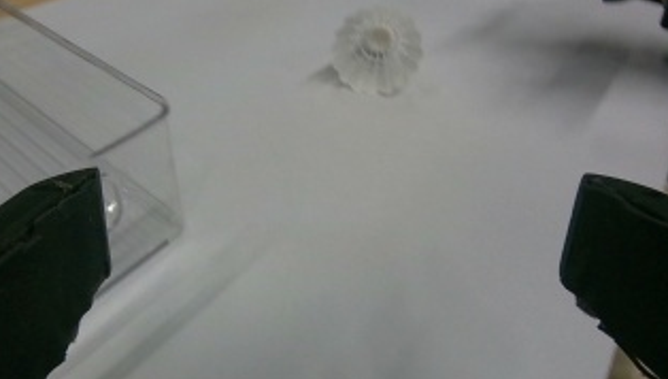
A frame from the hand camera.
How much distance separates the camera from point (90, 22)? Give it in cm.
38.4
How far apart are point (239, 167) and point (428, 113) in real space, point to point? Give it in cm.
14.6
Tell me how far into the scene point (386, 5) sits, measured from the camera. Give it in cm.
47.0
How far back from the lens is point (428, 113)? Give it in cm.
34.0
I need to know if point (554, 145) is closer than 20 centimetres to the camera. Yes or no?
no
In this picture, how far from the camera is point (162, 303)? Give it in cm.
20.8
